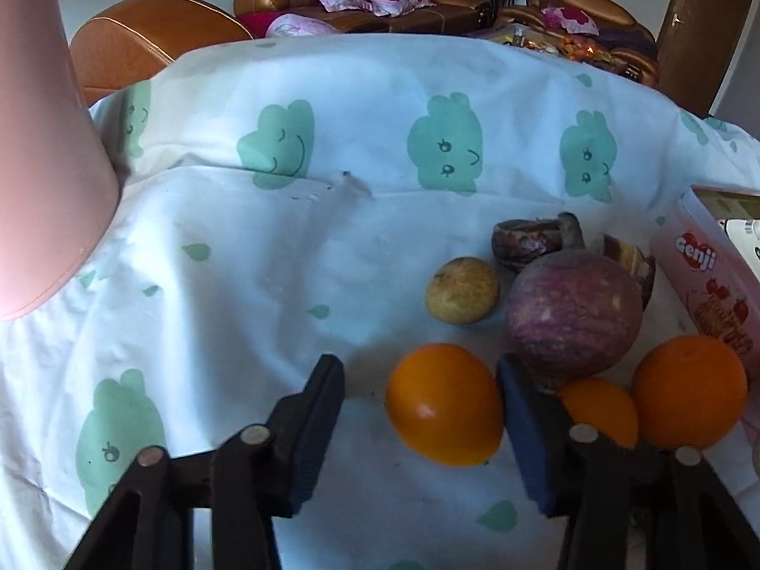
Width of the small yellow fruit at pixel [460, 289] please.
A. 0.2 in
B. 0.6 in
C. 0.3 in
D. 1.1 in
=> D
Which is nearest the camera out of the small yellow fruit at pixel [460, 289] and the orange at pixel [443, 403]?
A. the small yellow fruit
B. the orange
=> B
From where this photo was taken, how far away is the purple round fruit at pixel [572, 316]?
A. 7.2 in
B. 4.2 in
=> B
